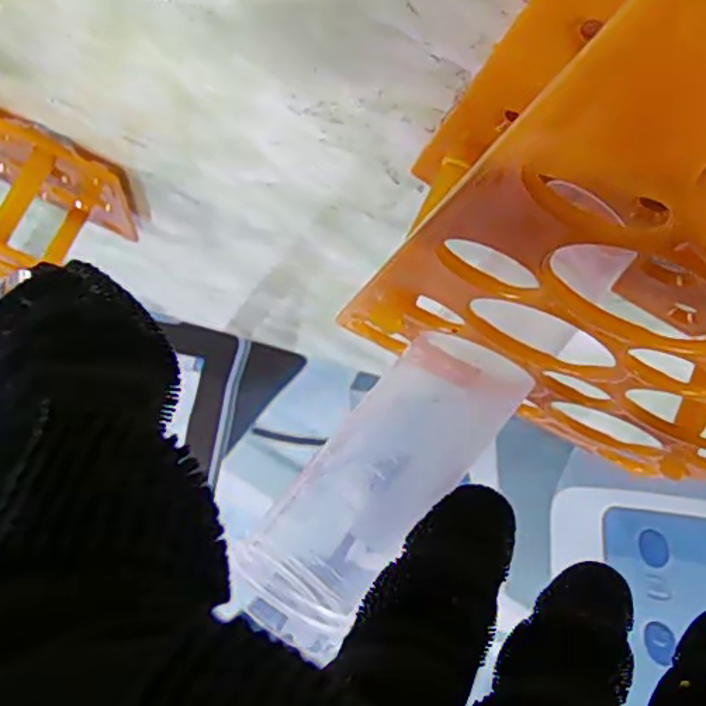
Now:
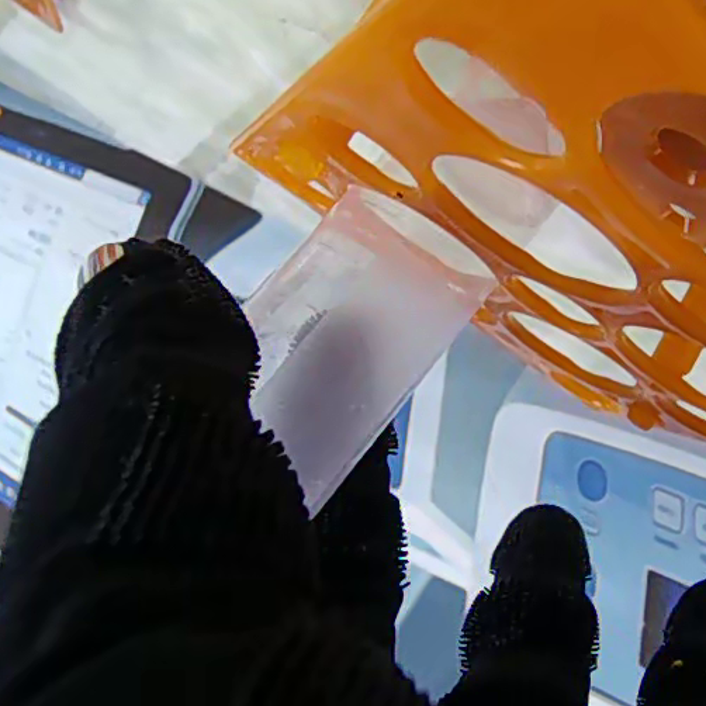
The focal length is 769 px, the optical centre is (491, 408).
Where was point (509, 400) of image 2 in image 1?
[563, 485]
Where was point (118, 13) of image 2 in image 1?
[188, 220]
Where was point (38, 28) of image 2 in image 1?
[114, 240]
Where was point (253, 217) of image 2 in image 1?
[299, 361]
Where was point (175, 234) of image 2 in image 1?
[228, 391]
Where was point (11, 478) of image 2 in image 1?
hidden
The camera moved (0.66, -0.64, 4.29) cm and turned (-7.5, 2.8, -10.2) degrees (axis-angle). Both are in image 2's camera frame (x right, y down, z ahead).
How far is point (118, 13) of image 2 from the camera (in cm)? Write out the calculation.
Same point in image 1: (188, 220)
Lens distortion: small
Corrected for the turn = (188, 220) rotated by (7.5, -2.8, 10.2) degrees = (179, 46)
Disparity in x = 179 - 118 = 61 px
Pixels from centre = 179 - 491 = -312 px
Depth = (focal length · move right - pixels from centre · move ahead) / disparity = (769 · 0.66 - (-312) · 4.29) / 61 = (507.54 - (-1338.48)) / 61 = 1846.02 / 61 = 30.3 cm
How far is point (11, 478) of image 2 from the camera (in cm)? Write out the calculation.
Same point in image 1: hidden, so can't triangulate
Estimated depth ≈ 67.7 cm
